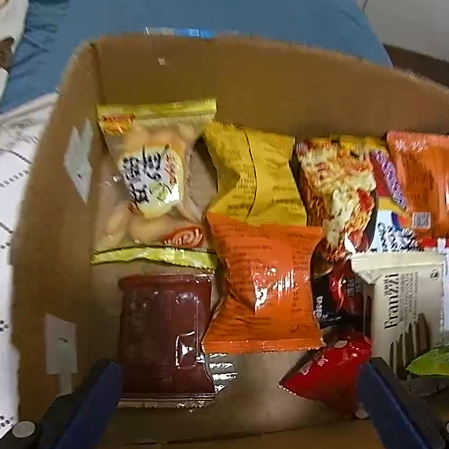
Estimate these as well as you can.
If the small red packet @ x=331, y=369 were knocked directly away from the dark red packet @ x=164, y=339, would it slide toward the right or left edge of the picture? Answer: right
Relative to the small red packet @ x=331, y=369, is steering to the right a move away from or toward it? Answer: toward
